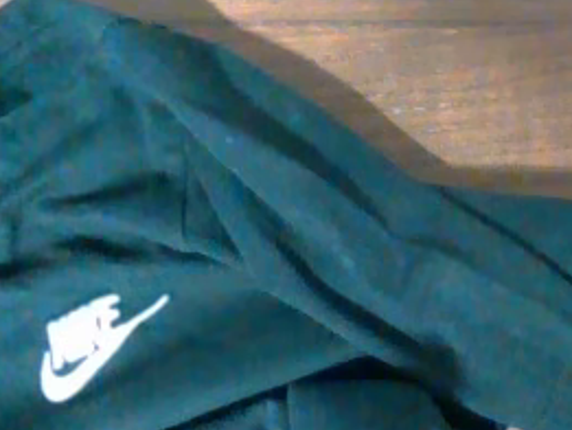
Q1. Estimate the real-world distance between the spot at (233, 132) and the logo at (99, 341). In centimetres, please. Use a full sentence.
A1. The real-world distance between the spot at (233, 132) and the logo at (99, 341) is approximately 8.4 centimeters.

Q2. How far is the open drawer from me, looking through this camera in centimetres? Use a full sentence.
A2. No open drawer in view, so I can't say.

